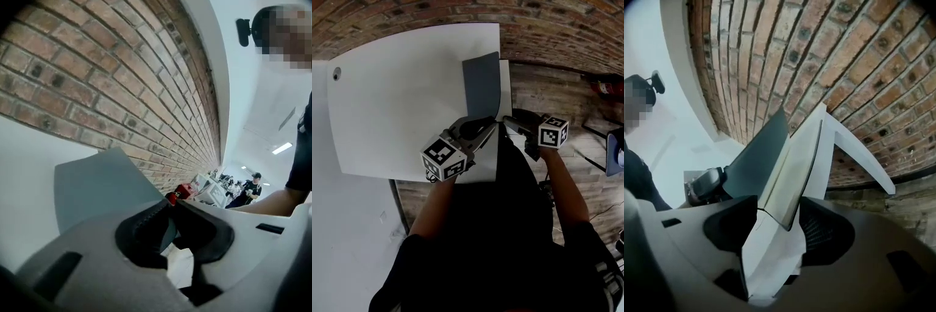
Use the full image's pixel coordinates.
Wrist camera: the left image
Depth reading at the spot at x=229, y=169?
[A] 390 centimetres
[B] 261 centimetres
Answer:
[A]
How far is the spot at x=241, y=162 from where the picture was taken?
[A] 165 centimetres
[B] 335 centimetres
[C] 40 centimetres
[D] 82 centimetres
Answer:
[B]
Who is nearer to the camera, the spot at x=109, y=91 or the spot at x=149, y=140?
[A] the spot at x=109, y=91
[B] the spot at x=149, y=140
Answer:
[A]
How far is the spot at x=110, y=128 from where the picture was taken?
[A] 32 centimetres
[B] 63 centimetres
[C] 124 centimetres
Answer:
[A]
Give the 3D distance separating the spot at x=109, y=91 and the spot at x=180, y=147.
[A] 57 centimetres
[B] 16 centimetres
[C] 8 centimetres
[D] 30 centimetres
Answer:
[A]
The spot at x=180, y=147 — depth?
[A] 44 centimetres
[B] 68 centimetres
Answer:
[B]
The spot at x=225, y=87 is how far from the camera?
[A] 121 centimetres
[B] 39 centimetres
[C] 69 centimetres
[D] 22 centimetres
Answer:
[B]
